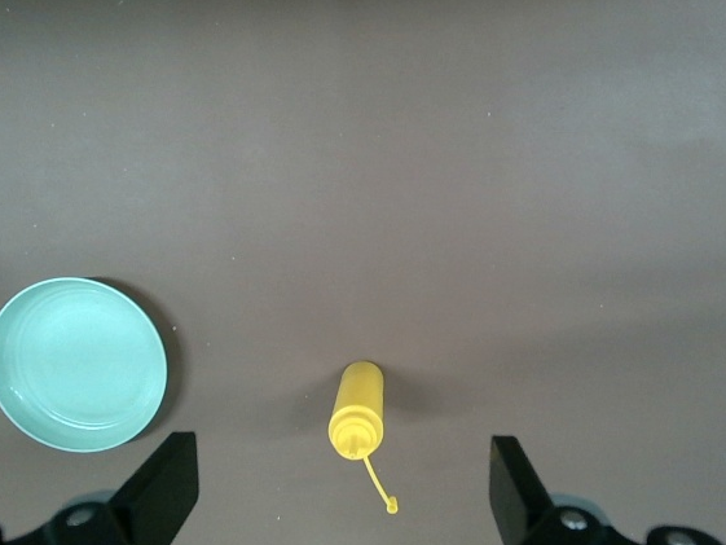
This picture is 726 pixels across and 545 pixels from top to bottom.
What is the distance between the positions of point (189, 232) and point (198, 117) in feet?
0.41

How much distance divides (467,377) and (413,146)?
26.4 cm

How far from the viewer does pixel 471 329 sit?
55.9 centimetres

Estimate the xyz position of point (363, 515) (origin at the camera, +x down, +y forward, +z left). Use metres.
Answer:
(0.289, 0.598, 0.000)

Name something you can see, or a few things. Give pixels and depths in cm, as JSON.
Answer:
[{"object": "pale mint-green plate", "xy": [75, 363], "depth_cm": 58.0}, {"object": "yellow squeeze bottle", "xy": [359, 407], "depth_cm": 43.9}]

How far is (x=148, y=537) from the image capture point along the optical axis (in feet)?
0.40

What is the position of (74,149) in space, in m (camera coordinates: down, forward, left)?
(-0.134, 0.550, 0.314)

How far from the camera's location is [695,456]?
1.870ft

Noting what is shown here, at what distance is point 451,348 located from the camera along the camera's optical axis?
0.56 m

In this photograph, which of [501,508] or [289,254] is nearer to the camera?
[501,508]

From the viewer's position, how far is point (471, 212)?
54.1cm

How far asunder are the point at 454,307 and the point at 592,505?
292 millimetres

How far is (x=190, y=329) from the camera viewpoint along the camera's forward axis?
1.881ft

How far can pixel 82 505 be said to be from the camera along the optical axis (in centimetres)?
11.2

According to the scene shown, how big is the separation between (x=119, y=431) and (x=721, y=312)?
0.69m

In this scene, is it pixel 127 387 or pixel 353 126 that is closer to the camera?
pixel 353 126

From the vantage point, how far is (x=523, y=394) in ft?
1.86

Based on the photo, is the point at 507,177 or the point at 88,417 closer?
the point at 507,177
